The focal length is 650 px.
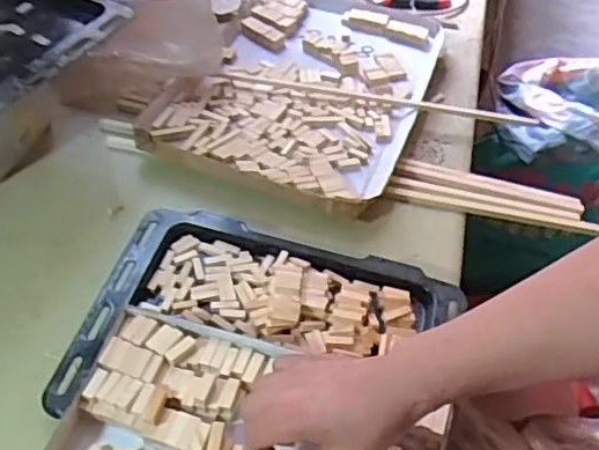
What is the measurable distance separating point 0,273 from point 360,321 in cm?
38.1

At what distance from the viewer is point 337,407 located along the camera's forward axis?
0.445 metres

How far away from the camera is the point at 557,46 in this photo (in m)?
2.708

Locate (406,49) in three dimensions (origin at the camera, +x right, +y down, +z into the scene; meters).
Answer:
(0.169, -0.280, 1.052)

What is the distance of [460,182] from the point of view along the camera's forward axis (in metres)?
0.844

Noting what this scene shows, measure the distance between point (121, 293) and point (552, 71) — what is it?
1.013 metres

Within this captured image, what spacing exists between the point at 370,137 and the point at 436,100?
0.153 metres

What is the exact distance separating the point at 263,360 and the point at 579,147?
0.801 meters

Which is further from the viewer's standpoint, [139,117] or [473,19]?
[473,19]

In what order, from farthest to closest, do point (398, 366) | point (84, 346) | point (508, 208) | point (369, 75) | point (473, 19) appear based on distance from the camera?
point (473, 19) → point (369, 75) → point (508, 208) → point (84, 346) → point (398, 366)

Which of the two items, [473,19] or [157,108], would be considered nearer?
[157,108]

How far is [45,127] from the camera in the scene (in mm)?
843

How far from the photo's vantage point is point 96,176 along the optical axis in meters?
0.823

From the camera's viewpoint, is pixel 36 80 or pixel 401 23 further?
pixel 401 23

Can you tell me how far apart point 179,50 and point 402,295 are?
1.603 ft

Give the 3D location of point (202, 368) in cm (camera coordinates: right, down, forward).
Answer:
(-8.5, 12.7, 56.9)

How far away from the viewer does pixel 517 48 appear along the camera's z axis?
2.640 meters

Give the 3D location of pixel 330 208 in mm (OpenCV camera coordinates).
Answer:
(35, -19, 757)

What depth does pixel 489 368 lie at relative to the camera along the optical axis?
42.3 centimetres

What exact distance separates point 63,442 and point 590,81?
121.0cm

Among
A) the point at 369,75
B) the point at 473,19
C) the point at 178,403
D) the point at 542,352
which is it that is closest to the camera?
the point at 542,352

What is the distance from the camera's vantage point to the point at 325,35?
1.064 meters

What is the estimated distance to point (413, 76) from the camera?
0.998 m
